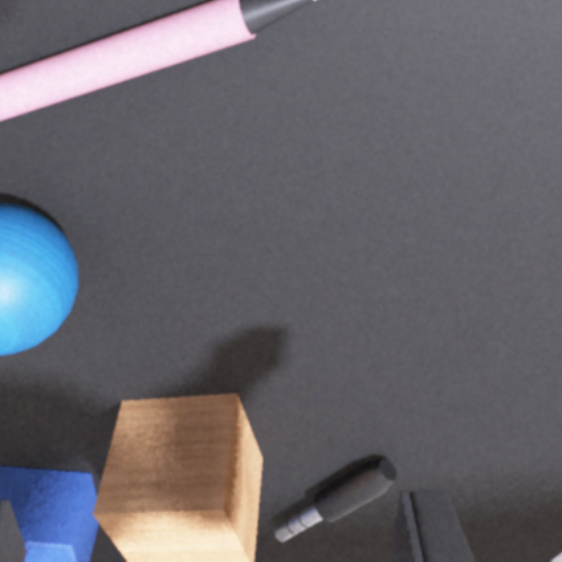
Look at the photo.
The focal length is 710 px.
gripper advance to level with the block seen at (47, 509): 7 cm.
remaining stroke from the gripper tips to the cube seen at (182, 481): 5 cm.
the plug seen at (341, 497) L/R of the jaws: Right.
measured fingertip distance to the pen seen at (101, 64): 9 cm.
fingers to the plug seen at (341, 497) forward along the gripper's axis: 7 cm.
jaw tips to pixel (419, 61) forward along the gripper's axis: 6 cm.
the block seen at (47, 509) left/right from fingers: 7 cm to the left.
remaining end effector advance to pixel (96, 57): 6 cm.
